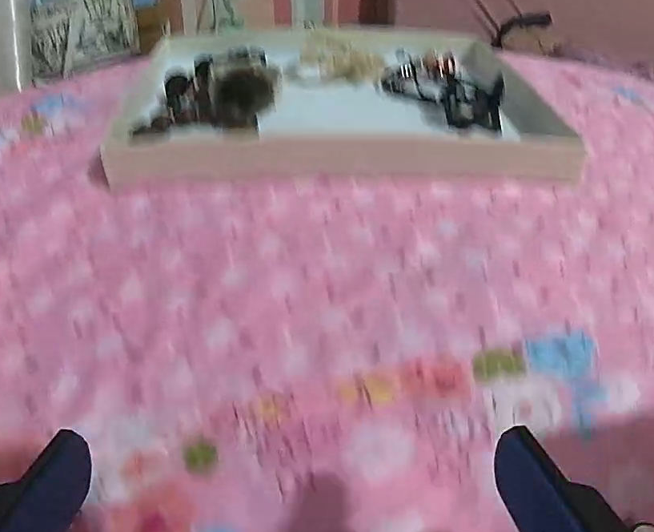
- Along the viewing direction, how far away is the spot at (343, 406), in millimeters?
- 192 mm from the camera.
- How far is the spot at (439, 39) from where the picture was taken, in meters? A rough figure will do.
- That's 0.48 m.
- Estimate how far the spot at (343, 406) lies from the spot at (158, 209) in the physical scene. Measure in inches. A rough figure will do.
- The distance is about 7 in.
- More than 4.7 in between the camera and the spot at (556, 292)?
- Yes.
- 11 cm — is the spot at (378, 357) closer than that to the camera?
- No.
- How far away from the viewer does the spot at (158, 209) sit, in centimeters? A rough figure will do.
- Approximately 29 cm.
